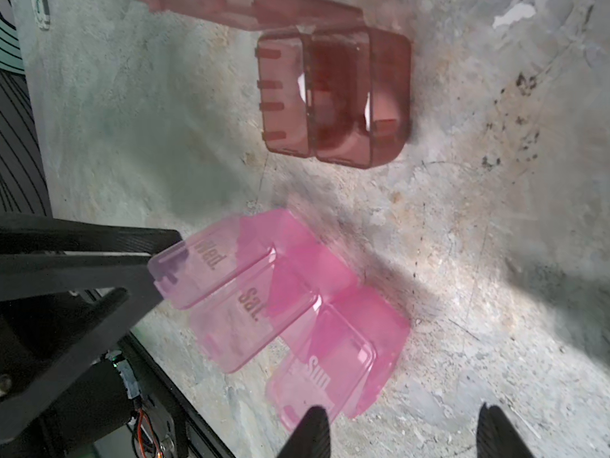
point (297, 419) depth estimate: 142 millimeters.
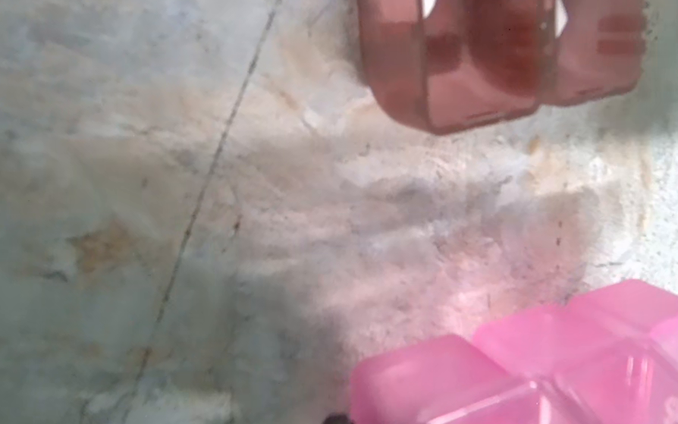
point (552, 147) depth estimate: 123 millimeters.
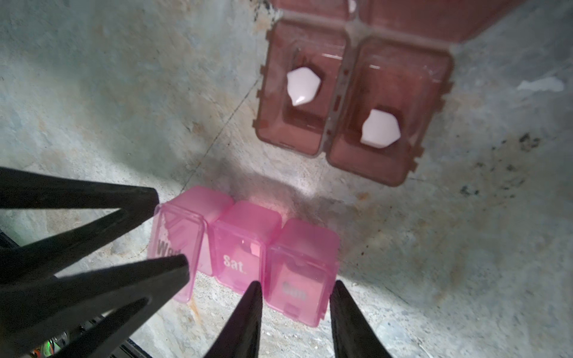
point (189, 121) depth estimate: 112 millimeters.
